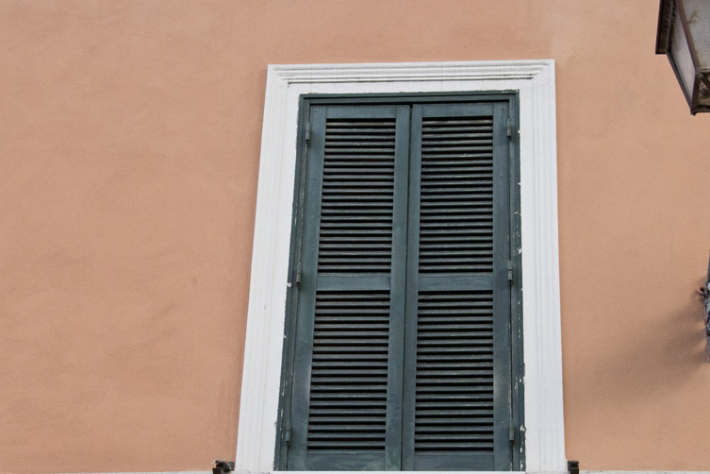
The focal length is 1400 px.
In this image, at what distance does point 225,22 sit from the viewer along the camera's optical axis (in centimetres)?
683

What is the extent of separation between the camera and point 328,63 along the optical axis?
6620 millimetres

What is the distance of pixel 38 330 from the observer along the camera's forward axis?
6.14 m

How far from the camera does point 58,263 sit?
6281mm

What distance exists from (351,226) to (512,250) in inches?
28.4

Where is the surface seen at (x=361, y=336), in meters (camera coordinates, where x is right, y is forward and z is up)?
(0.03, 6.01, -0.43)

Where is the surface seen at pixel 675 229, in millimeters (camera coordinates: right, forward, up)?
(1395, 6087, 31)

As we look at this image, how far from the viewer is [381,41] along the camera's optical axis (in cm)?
668

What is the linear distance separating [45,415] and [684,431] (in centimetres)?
264

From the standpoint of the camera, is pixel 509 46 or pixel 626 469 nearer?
pixel 626 469

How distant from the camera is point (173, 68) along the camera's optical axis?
6.73 metres

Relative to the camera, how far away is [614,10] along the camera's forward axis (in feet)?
21.9

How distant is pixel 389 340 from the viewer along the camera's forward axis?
5977mm

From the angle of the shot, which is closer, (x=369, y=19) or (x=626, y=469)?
(x=626, y=469)

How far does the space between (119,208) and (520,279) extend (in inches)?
72.5

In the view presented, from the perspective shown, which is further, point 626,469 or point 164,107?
point 164,107

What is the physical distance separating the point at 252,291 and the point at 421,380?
834 millimetres

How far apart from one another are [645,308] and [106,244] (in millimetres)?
2389

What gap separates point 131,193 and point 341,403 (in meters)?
1.42

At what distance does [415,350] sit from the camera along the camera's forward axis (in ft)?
19.5

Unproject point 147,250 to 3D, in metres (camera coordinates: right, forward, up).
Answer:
(-0.92, 6.27, -0.06)
